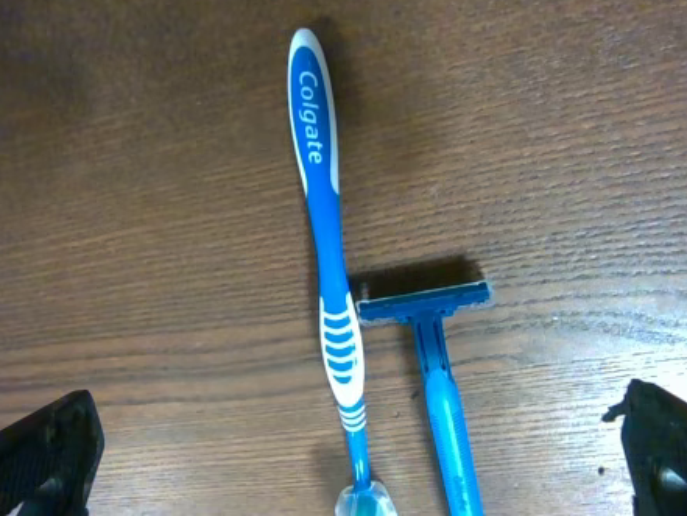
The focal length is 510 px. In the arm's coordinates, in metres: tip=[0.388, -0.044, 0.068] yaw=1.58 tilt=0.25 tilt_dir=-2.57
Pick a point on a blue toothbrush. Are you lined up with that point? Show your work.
Blue toothbrush: pixel (348, 378)
Spot straight below the gripper: (370, 300)
Gap right in the image ≈ -0.006 m
Gap up in the image ≈ -0.026 m
Image right, in the arm's axes = (cos(yaw), sin(yaw)) = (cos(1.58), sin(1.58)) = (-0.009, 1.000)
Image up, in the arm's axes = (-sin(yaw), cos(yaw)) = (-1.000, -0.009)
Move = gap right * image right + gap up * image up = -0.006 * (-0.009, 1.000) + (-0.026) * (-1.000, -0.009) = (0.026, -0.006) m
Goal = tip + move = (0.388, -0.044) + (0.026, -0.006) = (0.414, -0.050) m
Distance to move = sqrt(0.026^2 + (-0.006)^2) = 0.027 m
Lined up (within 0.02 m)? 0.027 >= 0.02, so no
